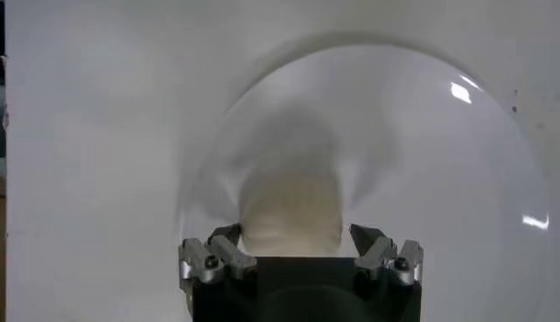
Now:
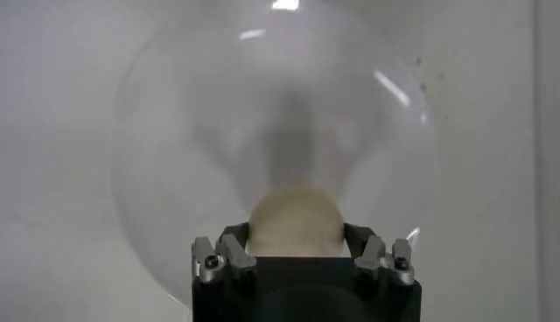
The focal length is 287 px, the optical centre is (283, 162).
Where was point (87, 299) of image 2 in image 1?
out of view
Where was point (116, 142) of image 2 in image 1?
[183, 225]
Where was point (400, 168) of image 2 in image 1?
[504, 239]
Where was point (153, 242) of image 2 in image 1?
out of view
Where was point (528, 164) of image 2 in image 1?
out of view
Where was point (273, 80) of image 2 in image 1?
[359, 144]
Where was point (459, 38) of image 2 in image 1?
out of view
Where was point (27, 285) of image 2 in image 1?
out of view
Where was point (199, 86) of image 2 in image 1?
[276, 156]
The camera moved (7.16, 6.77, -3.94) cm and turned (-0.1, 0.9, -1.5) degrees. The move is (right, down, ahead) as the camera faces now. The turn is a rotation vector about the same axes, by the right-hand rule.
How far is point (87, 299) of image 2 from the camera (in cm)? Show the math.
In image 1: out of view, so can't triangulate
Depth ≈ 26.8 cm
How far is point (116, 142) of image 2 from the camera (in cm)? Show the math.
In image 1: (183, 225)
Lens distortion: small
Without the rotation = (183, 225) rotated by (0.1, -0.9, 1.5) degrees = (176, 222)
Disparity in y = 222 - 142 = 80 px
Pixels from centre = 222 - 162 = 60 px
Depth = (focal length × move down - pixels from centre × move ahead) / disparity = (287 × 6.77 - 60 × (-3.94)) / 80 = (1942.99 - (-236.4)) / 80 = 2179.39 / 80 = 27.2 cm
